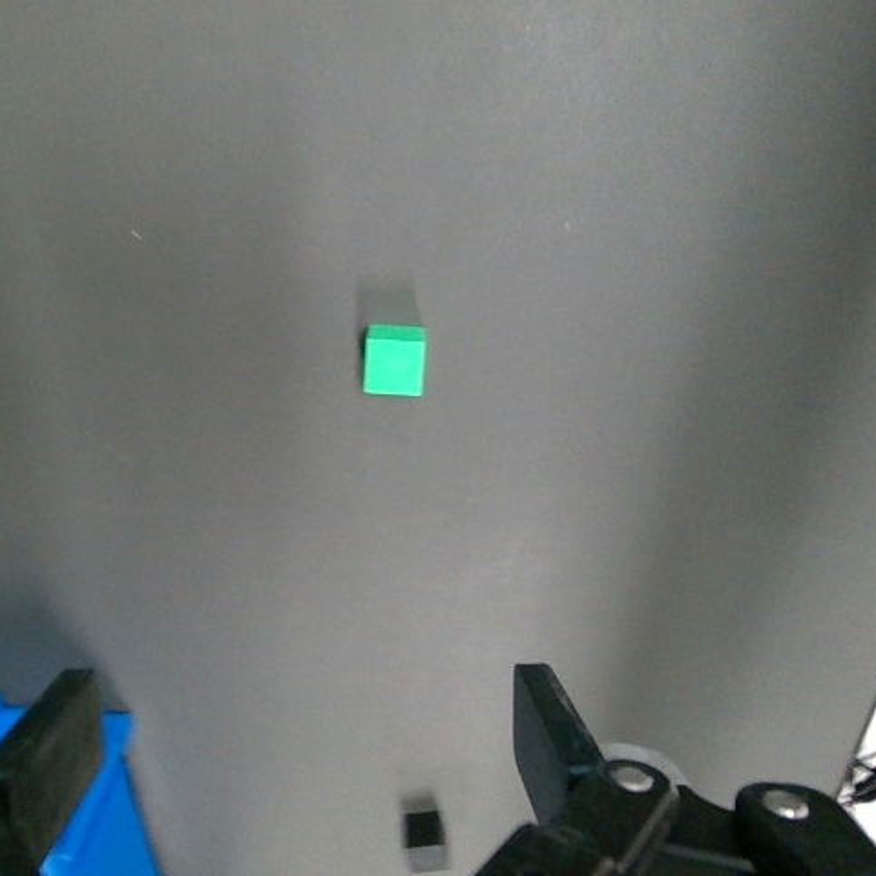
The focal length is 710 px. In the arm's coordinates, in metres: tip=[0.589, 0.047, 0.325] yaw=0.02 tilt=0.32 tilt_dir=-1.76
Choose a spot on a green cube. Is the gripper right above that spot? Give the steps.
Green cube: at (395, 347)
Going straight down, the gripper lands at: (367, 359)
Offset right in the picture ≈ 0.017 m
Offset up in the picture ≈ 0.008 m
Picture right, in the arm's axes = (cos(yaw), sin(yaw)) = (cos(0.02), sin(0.02)) = (1.000, 0.020)
Picture up, in the arm's axes = (-sin(yaw), cos(yaw)) = (-0.020, 1.000)
Move = offset right × picture right + offset up × picture up = 0.017 × (1.000, 0.020) + 0.008 × (-0.020, 1.000) = (0.017, 0.008) m
Target = tip + move = (0.589, 0.047) + (0.017, 0.008) = (0.606, 0.055) m
Distance to move = √(0.017² + 0.008²) = 0.019 m
Lined up (within 0.02 m)? 0.019 < 0.02, so yes
